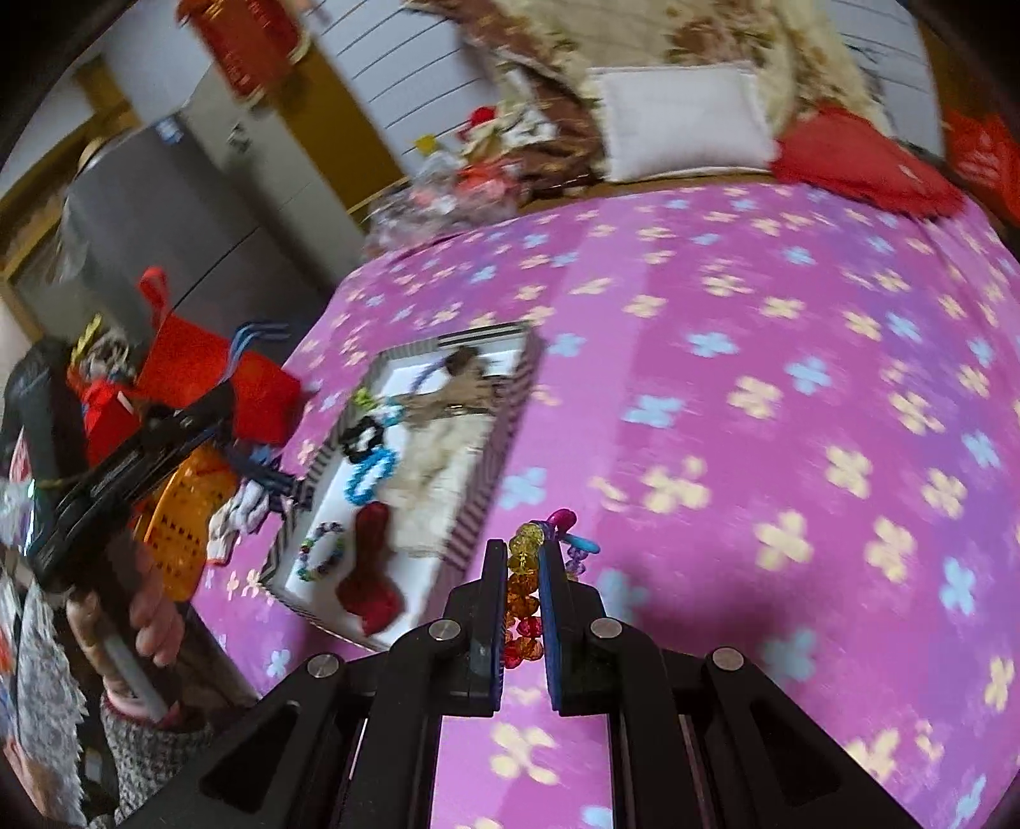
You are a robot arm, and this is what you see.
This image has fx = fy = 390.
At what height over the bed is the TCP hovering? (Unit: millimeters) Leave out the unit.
130
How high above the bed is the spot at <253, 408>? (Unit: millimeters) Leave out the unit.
84
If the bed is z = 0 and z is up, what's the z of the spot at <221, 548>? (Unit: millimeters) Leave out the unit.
19
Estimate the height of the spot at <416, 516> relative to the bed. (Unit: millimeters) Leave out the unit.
27
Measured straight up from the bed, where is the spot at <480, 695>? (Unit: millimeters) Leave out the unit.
177
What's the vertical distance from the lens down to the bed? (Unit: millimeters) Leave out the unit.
245
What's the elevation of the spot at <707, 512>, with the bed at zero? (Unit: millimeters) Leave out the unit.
0
